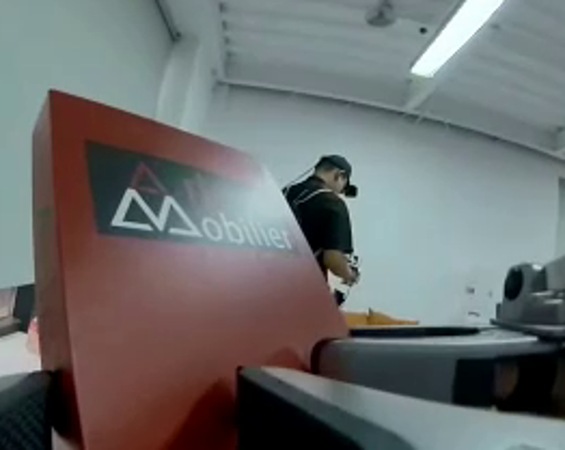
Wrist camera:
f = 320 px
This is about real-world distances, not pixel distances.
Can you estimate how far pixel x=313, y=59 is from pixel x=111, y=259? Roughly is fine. 353 centimetres.
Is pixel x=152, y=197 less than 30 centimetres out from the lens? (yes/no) Yes.
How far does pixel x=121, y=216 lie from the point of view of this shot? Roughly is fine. 10 centimetres.
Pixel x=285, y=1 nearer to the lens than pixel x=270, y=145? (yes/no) Yes.
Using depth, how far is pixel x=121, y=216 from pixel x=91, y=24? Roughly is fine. 160 centimetres.
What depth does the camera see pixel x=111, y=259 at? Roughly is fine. 9 centimetres.
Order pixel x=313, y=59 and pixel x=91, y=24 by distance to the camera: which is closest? Pixel x=91, y=24.
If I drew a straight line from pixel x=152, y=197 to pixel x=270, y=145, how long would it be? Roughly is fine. 349 centimetres.
